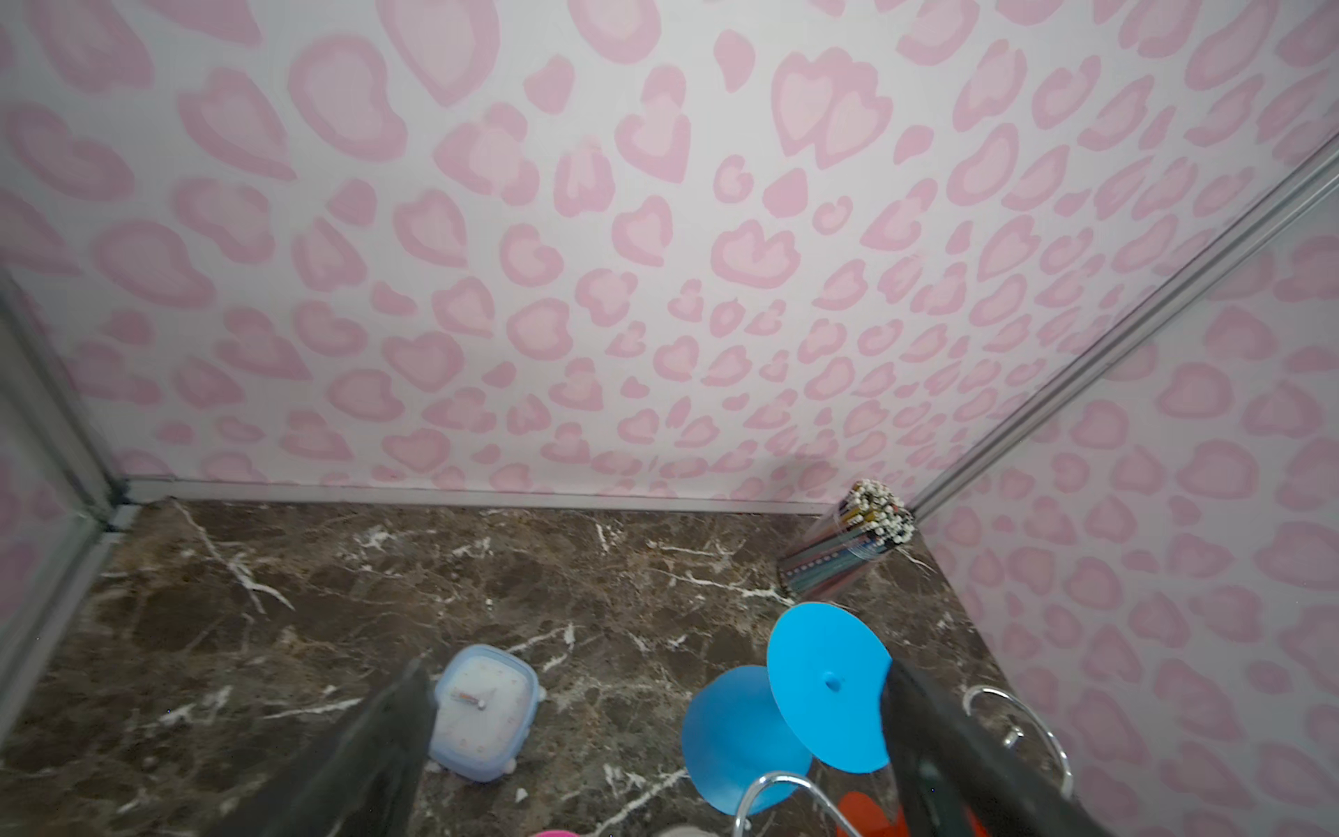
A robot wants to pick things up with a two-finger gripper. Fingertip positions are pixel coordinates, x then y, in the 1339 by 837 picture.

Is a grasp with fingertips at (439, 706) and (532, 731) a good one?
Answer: Yes

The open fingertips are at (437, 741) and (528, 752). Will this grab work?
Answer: Yes

